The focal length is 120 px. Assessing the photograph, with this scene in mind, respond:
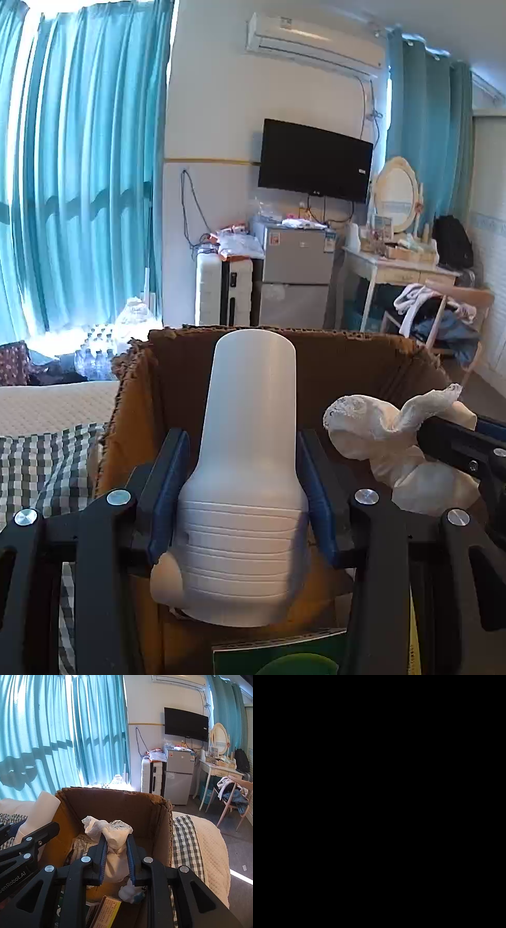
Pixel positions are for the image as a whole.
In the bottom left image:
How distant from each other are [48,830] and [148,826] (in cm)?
19.8

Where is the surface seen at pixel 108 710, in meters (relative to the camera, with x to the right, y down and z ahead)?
(-0.250, -1.451, 1.502)

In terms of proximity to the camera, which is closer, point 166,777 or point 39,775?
point 39,775

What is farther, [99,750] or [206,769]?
[99,750]

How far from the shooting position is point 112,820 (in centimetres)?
26.5

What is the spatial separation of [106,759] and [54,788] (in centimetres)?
101.1

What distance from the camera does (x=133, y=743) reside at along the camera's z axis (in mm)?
1716

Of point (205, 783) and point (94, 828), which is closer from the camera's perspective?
point (94, 828)

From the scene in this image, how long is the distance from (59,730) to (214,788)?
233.0 centimetres

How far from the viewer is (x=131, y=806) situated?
22.3 centimetres

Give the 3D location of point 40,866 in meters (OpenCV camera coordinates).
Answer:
(-0.174, 0.134, 0.172)

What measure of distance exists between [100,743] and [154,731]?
34.87 inches

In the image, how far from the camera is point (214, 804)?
5.324ft

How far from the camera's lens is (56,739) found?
135.9cm

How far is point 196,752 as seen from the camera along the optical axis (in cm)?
155.1

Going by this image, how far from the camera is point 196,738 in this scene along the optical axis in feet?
4.638

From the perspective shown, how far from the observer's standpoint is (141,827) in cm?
26.4

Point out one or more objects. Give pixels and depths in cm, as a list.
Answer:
- bunched white cloth (115, 838): 10.5 cm
- printed carton (107, 908): 12.9 cm
